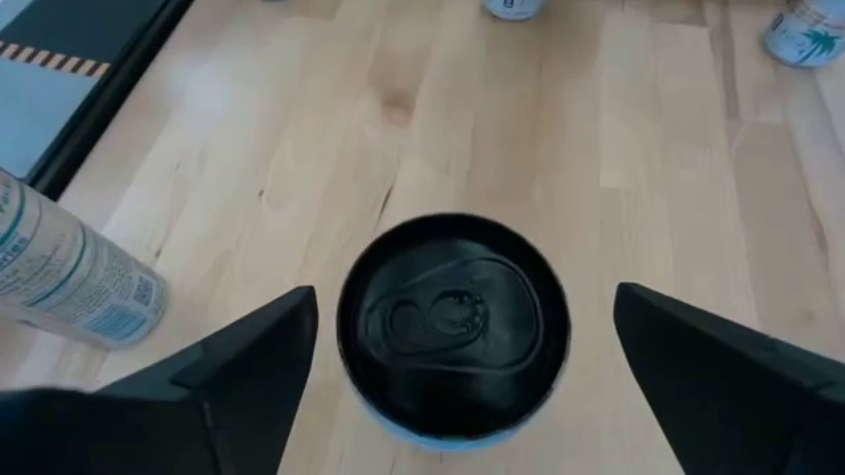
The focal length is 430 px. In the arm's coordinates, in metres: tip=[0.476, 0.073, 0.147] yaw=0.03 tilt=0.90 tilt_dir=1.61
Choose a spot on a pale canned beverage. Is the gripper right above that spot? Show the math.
Pale canned beverage: at (806, 41)
Going straight down, the gripper lands at: (462, 310)
Offset right in the image: about 0.290 m
Offset up in the image: about 0.262 m
Image right, in the arm's axes = (cos(yaw), sin(yaw)) = (cos(0.03), sin(0.03)) = (1.000, 0.030)
Image up, in the arm's axes = (-sin(yaw), cos(yaw)) = (-0.030, 1.000)
Move = offset right * image right + offset up * image up = 0.290 * (1.000, 0.030) + 0.262 * (-0.030, 1.000) = (0.282, 0.271) m
Goal = tip + move = (0.476, 0.073) + (0.282, 0.271) = (0.758, 0.344) m
Distance to move = sqrt(0.282^2 + 0.271^2) = 0.391 m
Lined up (within 0.02 m)? 0.391 >= 0.02, so no
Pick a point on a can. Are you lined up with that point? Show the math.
Can: at (81, 290)
Going straight down, the gripper lands at: (462, 310)
Offset right in the image: about -0.171 m
Offset up in the image: about 0.041 m
Image right, in the arm's axes = (cos(yaw), sin(yaw)) = (cos(0.03), sin(0.03)) = (1.000, 0.030)
Image up, in the arm's axes = (-sin(yaw), cos(yaw)) = (-0.030, 1.000)
Move = offset right * image right + offset up * image up = -0.171 * (1.000, 0.030) + 0.041 * (-0.030, 1.000) = (-0.172, 0.036) m
Goal = tip + move = (0.476, 0.073) + (-0.172, 0.036) = (0.304, 0.109) m
Distance to move = sqrt((-0.172)^2 + 0.036^2) = 0.176 m
Lined up (within 0.02 m)? 0.176 >= 0.02, so no
